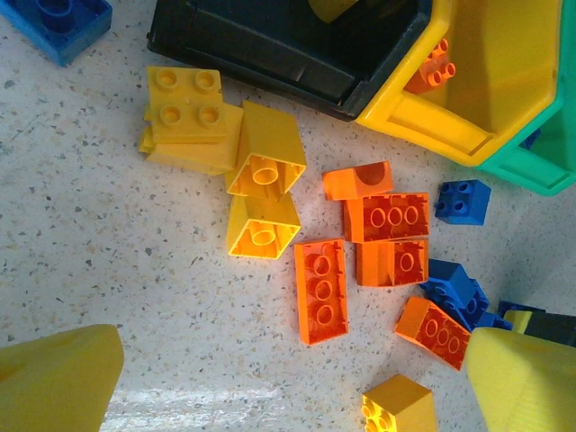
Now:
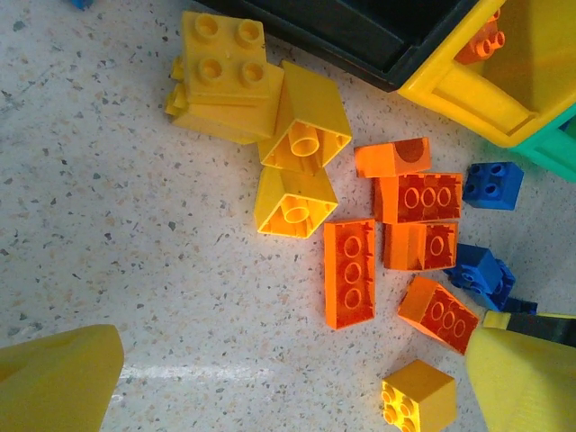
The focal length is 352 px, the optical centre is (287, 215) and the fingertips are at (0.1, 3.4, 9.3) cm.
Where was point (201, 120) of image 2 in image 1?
[168, 157]
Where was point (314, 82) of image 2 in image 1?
[272, 118]
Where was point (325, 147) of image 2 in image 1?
[286, 175]
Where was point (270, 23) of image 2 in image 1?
[230, 70]
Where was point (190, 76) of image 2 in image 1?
[154, 120]
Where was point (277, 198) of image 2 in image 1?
[242, 223]
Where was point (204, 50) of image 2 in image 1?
[166, 98]
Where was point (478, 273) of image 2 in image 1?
[450, 287]
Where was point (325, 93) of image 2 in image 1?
[282, 127]
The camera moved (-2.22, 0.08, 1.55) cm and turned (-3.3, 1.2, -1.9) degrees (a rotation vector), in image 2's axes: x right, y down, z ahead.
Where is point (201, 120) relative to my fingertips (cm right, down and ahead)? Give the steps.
Match in image 1: (168, 157)
Lens distortion: small
With the camera's turn undone = (168, 157) rotated by (3.3, -1.2, 1.9) degrees = (161, 131)
Parallax in x = 161 - 201 = -40 px
Pixels from centre = 161 - 287 = -126 px
Depth = (focal length * move right - pixels from centre * move ahead) / parallax = (352 * (-2.22) - (-126) * 1.55) / (-40) = (-781.44 - (-195.3)) / (-40) = -586.14 / (-40) = 14.7 cm
Right of the camera = (x - centre x) * depth / focal length = (201 - 287) * 14.7 / 352 = -3.6 cm
Down from the camera = (y - centre y) * depth / focal length = (120 - 215) * 14.7 / 352 = -4.0 cm
From the fingertips = (right, down, depth) - fingertips = (-3.6, -4.0, 14.7) - (0.1, 3.4, 9.3) = (-3.7, -7.4, 5.4) cm
Would closing now pinch that exact spot? no
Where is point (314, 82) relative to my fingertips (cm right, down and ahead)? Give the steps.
Match in image 1: (272, 118)
Lens distortion: small
With the camera's turn undone = (272, 118) rotated by (3.3, -1.2, 1.9) degrees = (268, 95)
Parallax in x = 268 - 314 = -46 px
Pixels from centre = 268 - 287 = -19 px
Depth = (focal length * move right - pixels from centre * move ahead) / parallax = (352 * (-2.22) - (-19) * 1.55) / (-46) = (-781.44 - (-29.45)) / (-46) = -751.99 / (-46) = 16.3 cm
Right of the camera = (x - centre x) * depth / focal length = (314 - 287) * 16.3 / 352 = 1.3 cm
Down from the camera = (y - centre y) * depth / focal length = (82 - 215) * 16.3 / 352 = -6.2 cm
From the fingertips = (right, down, depth) - fingertips = (1.3, -6.2, 16.3) - (0.1, 3.4, 9.3) = (1.2, -9.6, 7.0) cm
Would closing now pinch that exact spot? no
